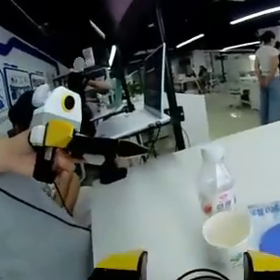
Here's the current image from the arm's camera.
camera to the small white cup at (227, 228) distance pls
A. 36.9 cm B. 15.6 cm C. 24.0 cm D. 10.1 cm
C.
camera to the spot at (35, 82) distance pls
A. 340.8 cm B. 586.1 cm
A.
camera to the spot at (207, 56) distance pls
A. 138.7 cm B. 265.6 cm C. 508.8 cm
C.
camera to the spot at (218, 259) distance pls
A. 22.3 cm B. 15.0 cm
A.
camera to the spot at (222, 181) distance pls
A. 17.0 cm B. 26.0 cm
B.
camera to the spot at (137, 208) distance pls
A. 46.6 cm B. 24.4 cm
A.
